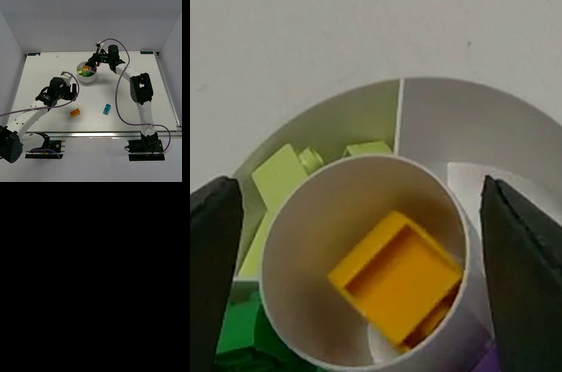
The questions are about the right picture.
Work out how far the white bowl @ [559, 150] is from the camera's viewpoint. 20.7 centimeters or so.
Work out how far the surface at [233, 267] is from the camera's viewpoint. 14.7 centimeters or so.
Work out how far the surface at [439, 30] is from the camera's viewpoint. 35.0 centimeters or so.
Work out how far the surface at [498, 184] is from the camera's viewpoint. 14.3 centimeters or so.
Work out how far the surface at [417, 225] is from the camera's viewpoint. 21.1 centimeters or so.
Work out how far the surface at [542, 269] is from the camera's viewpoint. 9.4 centimeters or so.
